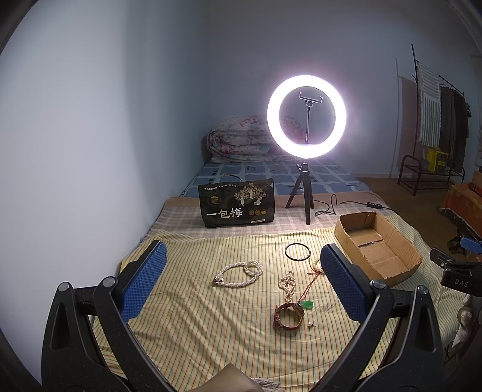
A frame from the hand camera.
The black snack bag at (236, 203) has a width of 14.6 cm.
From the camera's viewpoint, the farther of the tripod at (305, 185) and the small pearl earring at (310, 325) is the tripod.
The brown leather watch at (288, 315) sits 30.0 cm from the camera.
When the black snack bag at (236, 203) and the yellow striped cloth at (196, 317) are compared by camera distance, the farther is the black snack bag.
